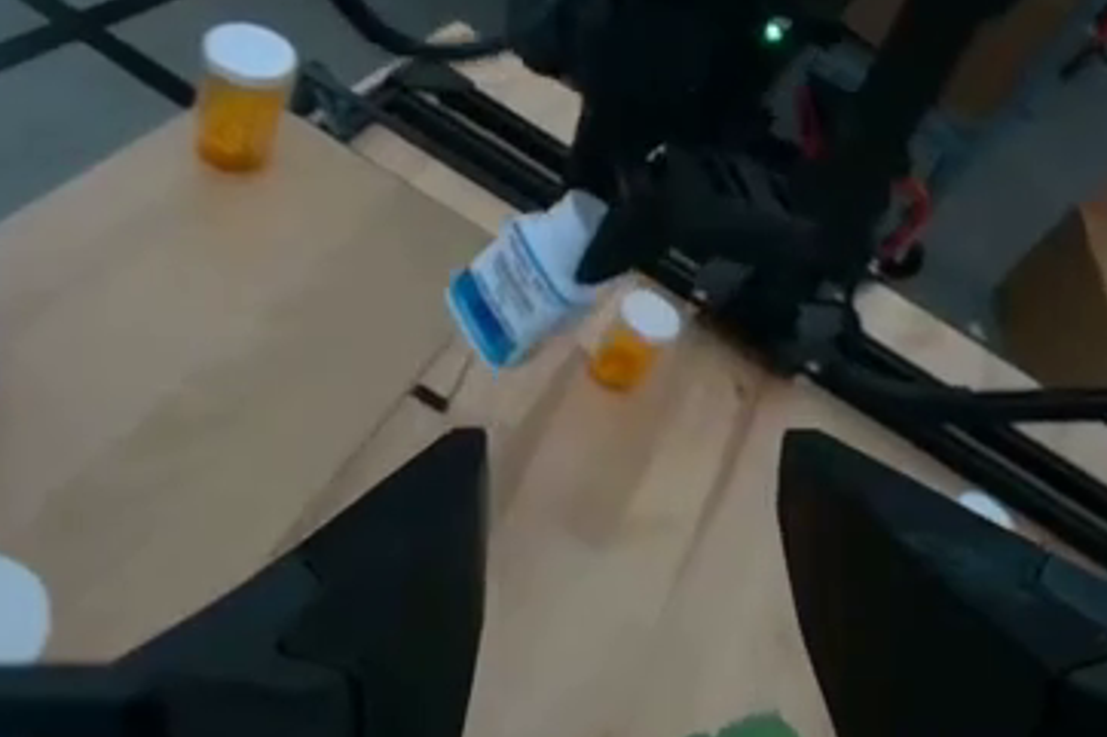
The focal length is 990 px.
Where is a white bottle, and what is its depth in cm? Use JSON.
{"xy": [518, 298], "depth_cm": 44.8}
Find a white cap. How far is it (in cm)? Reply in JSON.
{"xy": [246, 50], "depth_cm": 50.2}
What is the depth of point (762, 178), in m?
0.37
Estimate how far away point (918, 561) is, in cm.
7.4
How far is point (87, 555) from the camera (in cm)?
36.3
